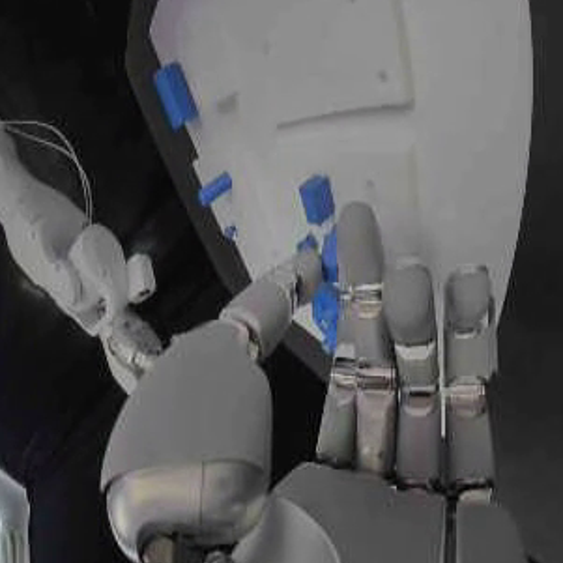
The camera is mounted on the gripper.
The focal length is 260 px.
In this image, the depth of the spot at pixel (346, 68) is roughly 11.0cm.
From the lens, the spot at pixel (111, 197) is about 89.0cm away.
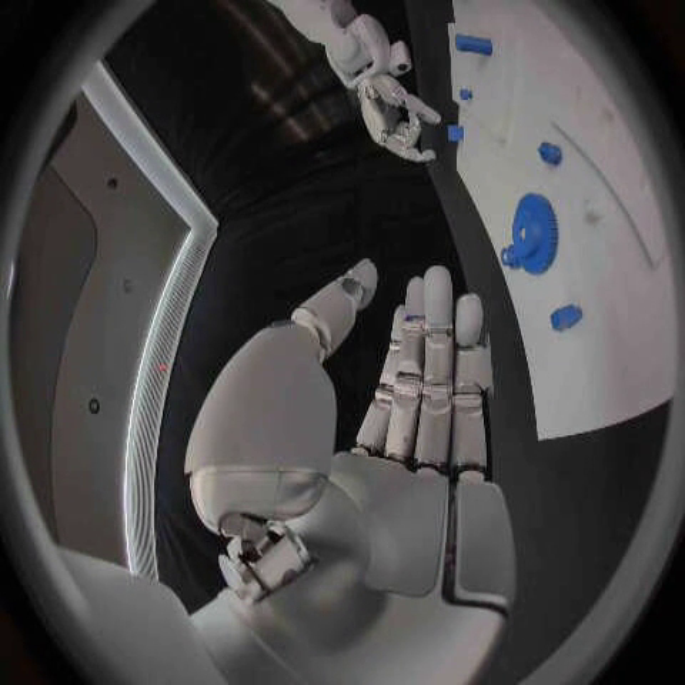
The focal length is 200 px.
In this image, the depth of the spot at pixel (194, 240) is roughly 127.7cm.
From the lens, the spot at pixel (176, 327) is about 113.4cm away.
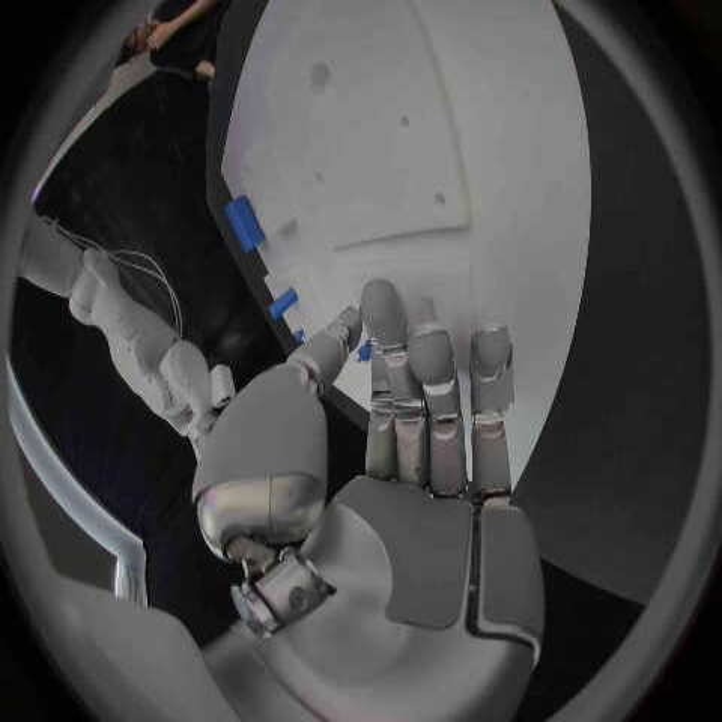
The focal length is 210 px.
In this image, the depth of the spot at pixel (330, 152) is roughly 10.0cm.
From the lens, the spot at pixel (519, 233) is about 6.9cm away.
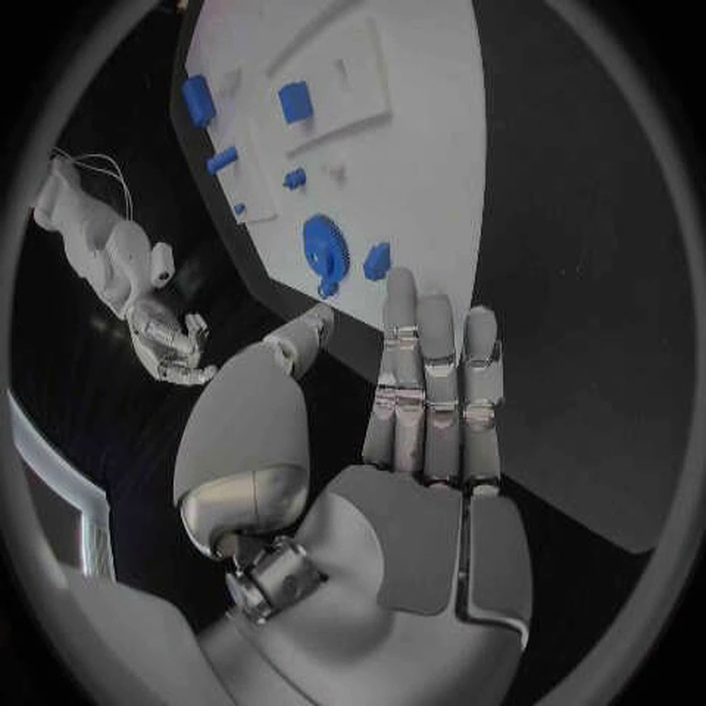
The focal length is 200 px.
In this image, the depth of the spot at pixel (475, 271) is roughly 11.9cm.
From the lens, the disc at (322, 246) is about 17.8cm away.
